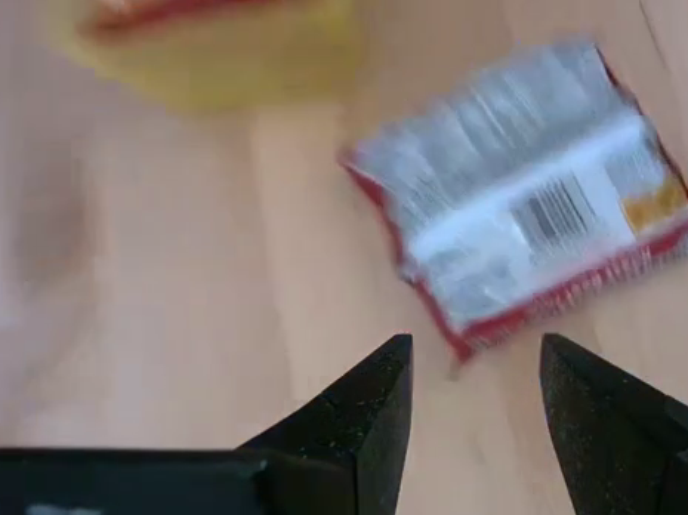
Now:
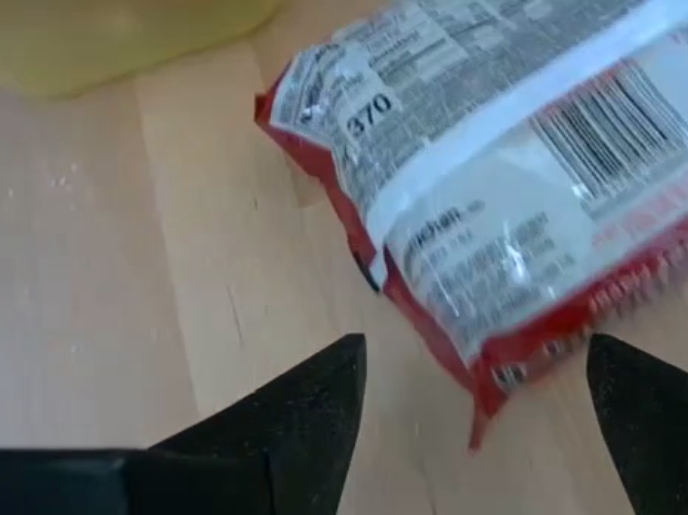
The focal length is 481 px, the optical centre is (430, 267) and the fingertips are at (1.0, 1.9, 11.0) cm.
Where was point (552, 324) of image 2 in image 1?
[504, 319]
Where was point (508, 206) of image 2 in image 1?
[487, 249]
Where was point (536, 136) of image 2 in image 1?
[509, 210]
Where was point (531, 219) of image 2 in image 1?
[499, 259]
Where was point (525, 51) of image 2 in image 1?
[513, 156]
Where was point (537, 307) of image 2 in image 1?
[497, 308]
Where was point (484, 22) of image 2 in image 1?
[492, 133]
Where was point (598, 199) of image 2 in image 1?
[538, 252]
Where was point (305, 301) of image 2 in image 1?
[359, 279]
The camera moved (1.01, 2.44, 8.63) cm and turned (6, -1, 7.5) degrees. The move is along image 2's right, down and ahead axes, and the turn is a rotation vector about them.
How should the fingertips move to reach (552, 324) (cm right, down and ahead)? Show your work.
Match in image 1: (504, 319)
Lens distortion: small
Without the rotation = (504, 319) rotated by (-6, 1, -7.5) degrees = (523, 360)
Shift in y = 360 - 324 = 36 px
Pixels from centre = 360 - 267 = 93 px
Depth = (focal length × move down - pixels from centre × move ahead) / shift = (481 × 2.44 - 93 × 8.63) / 36 = (1173.64 - 802.59) / 36 = 371.05 / 36 = 10.3 cm
Right of the camera = (x - centre x) × depth / focal length = (552 - 430) × 10.3 / 481 = 2.6 cm
Down from the camera = (y - centre y) × depth / focal length = (324 - 267) × 10.3 / 481 = 1.2 cm
From the fingertips = (right, down, depth) - fingertips = (2.6, 1.2, 10.3) - (1.0, 1.9, 11.0) = (1.6, -0.7, -0.7) cm
Would closing now pinch that exact spot? yes
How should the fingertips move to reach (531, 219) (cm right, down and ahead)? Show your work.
Match in image 1: (499, 259)
Lens distortion: small
Without the rotation = (499, 259) rotated by (-6, 1, -7.5) degrees = (509, 300)
Shift in y = 300 - 219 = 81 px
Pixels from centre = 300 - 267 = 33 px
Depth = (focal length × move down - pixels from centre × move ahead) / shift = (481 × 2.44 - 33 × 8.63) / 81 = (1173.64 - 284.79) / 81 = 888.85 / 81 = 11.0 cm
Right of the camera = (x - centre x) × depth / focal length = (531 - 430) × 11.0 / 481 = 2.3 cm
Down from the camera = (y - centre y) × depth / focal length = (219 - 267) × 11.0 / 481 = -1.1 cm
From the fingertips = (right, down, depth) - fingertips = (2.3, -1.1, 11.0) - (1.0, 1.9, 11.0) = (1.3, -3.0, 0.0) cm
Would closing now pinch that exact spot? no
